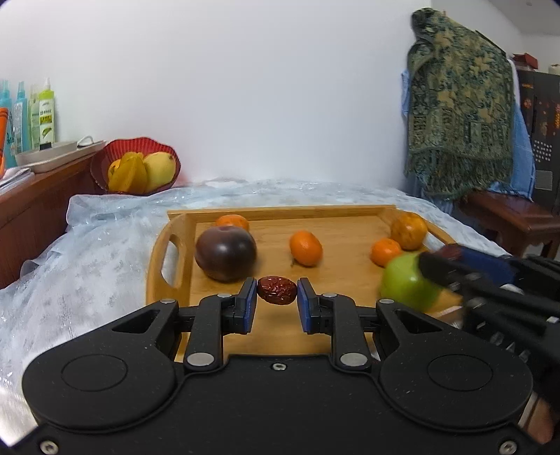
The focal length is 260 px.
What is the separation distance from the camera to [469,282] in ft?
0.340

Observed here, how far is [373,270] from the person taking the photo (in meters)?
0.282

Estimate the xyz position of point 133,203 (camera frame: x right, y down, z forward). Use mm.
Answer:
(-252, -30, 403)

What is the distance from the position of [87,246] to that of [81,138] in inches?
19.21

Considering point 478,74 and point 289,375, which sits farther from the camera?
point 478,74

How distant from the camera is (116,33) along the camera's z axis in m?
0.474

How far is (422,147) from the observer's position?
2.206 ft

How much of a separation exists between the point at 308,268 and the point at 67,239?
0.366 metres

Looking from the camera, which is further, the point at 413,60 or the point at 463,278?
the point at 413,60

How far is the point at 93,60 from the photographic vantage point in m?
0.487

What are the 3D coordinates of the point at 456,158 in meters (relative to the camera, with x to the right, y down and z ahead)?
(0.567, -0.200, 0.678)

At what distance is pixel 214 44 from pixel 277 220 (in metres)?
0.523

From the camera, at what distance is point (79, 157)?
44.5 cm

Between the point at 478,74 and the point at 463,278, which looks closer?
the point at 463,278

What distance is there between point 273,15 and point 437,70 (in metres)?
0.523

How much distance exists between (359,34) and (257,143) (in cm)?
46.4

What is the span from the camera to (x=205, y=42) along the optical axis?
21.72 inches

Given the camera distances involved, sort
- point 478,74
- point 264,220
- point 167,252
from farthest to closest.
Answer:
point 478,74 > point 264,220 > point 167,252

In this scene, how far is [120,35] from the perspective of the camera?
0.480m

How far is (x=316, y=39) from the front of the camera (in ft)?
1.956

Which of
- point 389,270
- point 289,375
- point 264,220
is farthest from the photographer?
point 264,220

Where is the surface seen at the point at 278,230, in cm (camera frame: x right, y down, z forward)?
(-0.1, 1.2, 35.5)

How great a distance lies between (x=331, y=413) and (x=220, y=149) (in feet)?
2.296
